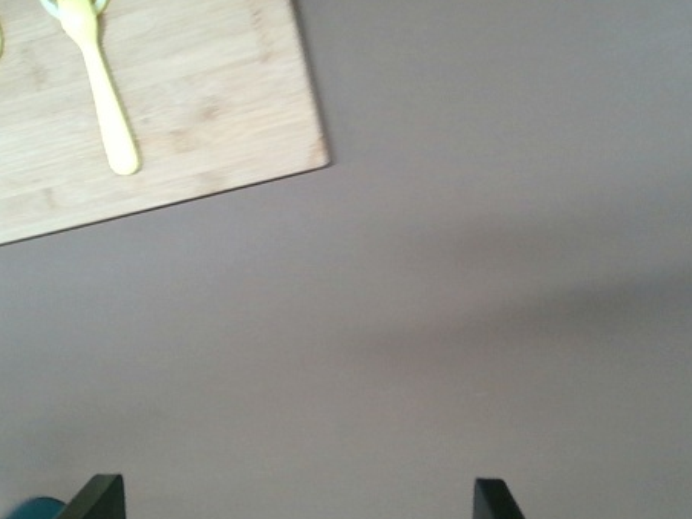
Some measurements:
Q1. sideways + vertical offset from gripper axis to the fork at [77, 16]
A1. 20 cm left and 23 cm up

